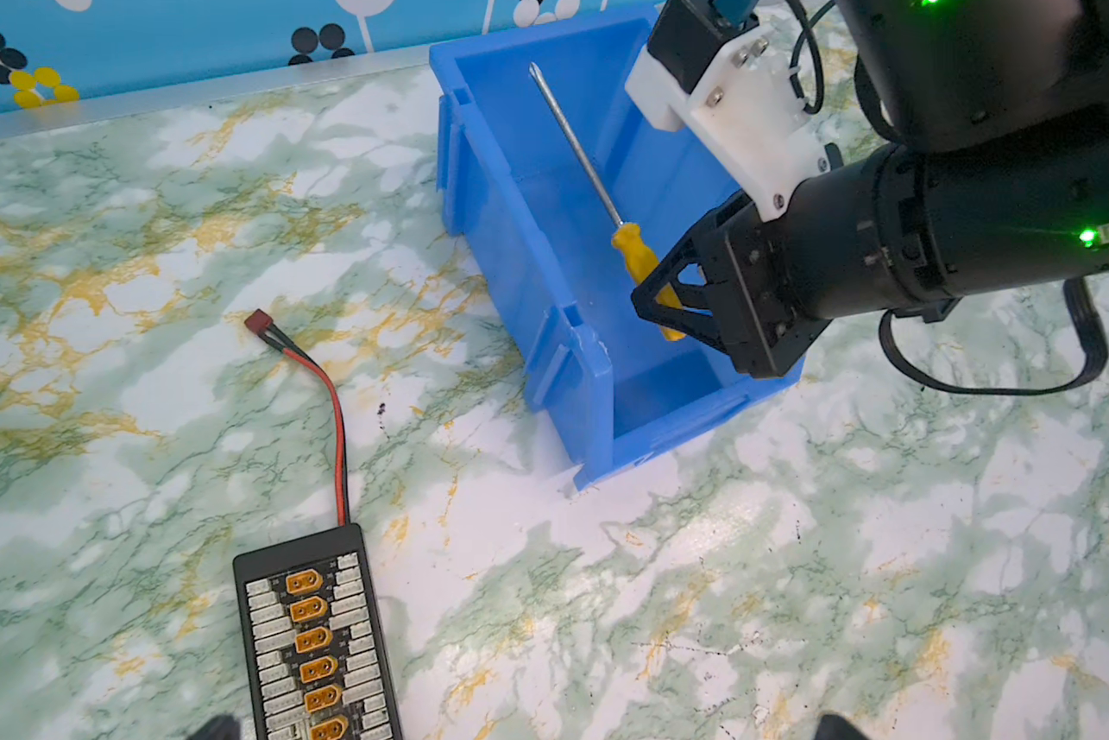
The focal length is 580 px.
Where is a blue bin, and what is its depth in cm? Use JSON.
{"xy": [633, 394], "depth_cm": 40.3}
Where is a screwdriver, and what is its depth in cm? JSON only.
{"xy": [627, 236], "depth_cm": 32.2}
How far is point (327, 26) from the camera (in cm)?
45.7
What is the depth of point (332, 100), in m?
0.438
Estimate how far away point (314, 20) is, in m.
0.450
